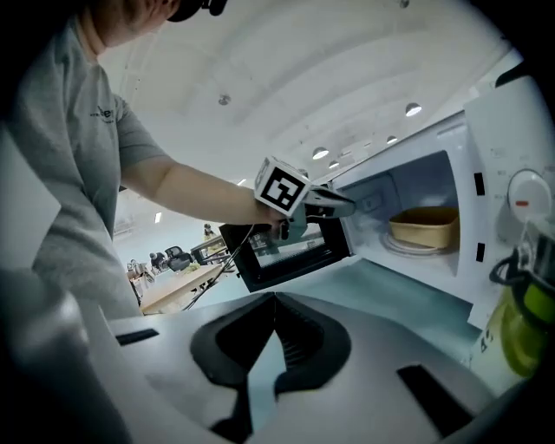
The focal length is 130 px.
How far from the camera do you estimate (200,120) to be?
218.3 centimetres

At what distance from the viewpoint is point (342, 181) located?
30.0 cm

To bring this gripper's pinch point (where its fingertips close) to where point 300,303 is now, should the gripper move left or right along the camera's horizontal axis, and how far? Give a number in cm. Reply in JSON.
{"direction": "right", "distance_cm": 2.3}

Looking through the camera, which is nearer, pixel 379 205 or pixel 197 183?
pixel 197 183

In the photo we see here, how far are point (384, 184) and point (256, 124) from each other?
148.24 inches

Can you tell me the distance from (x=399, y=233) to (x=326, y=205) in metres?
0.213

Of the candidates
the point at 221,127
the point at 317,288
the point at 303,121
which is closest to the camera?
the point at 317,288

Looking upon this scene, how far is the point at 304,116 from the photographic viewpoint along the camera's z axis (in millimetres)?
3082

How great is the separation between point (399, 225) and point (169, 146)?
3.002 metres

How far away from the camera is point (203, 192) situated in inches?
8.15

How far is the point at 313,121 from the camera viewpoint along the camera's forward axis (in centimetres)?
332.6

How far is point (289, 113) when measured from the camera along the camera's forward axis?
2.864m

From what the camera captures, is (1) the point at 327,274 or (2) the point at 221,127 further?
(2) the point at 221,127

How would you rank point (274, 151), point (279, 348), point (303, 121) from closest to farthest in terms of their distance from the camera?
point (279, 348) < point (303, 121) < point (274, 151)

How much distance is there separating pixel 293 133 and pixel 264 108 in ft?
4.609

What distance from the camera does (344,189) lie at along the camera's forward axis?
1.104 ft

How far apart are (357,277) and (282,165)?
316 mm

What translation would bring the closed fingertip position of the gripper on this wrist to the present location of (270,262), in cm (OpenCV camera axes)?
(-1.4, 5.6, 28.4)

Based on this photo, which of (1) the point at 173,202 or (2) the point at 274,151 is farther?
(2) the point at 274,151

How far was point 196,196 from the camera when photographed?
20.4 centimetres

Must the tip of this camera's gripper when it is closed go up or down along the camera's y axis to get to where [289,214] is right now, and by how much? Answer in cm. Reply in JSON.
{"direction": "up", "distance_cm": 7.2}

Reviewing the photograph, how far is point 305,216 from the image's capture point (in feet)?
0.714

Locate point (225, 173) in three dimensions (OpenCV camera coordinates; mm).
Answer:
(-1185, -1219, 2745)

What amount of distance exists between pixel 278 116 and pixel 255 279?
13.063 ft

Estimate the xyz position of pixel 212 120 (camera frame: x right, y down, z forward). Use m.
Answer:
(-1.510, -2.452, 2.370)

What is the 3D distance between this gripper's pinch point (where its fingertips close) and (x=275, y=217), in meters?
0.163

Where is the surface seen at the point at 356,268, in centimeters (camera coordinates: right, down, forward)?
(22.3, 11.9, 33.0)
